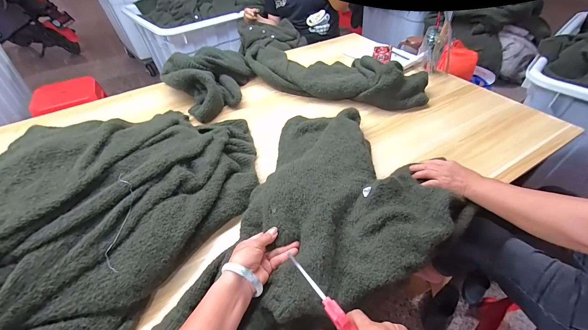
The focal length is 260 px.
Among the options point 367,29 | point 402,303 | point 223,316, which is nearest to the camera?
point 223,316

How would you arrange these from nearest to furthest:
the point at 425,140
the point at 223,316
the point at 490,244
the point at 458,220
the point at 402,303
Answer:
the point at 223,316 < the point at 458,220 < the point at 490,244 < the point at 425,140 < the point at 402,303

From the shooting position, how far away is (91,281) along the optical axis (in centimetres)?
40.8

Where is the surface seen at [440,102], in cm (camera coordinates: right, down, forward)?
(48.3, -20.7, 85.7)

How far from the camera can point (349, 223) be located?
1.607 feet

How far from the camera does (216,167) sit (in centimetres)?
59.4

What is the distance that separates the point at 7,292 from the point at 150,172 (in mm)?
252

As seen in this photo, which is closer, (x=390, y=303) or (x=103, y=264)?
(x=103, y=264)

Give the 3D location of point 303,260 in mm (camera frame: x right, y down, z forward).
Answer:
(16, 158, 431)

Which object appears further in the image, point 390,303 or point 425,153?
point 390,303

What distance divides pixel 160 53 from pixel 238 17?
558 mm

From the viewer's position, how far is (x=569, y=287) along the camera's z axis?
1.719 feet

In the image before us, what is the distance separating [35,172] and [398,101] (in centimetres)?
88.0

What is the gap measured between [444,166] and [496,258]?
0.845ft

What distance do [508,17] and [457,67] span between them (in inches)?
14.99

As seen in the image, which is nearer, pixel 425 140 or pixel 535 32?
pixel 425 140

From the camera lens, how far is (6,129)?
31.41 inches

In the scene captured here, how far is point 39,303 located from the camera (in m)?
0.38

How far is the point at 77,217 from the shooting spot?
437 mm

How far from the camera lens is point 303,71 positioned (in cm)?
89.9

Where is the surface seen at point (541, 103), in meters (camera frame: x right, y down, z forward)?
(0.808, -0.201, 0.849)

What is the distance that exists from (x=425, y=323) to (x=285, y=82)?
3.480 feet

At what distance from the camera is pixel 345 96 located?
0.84 m
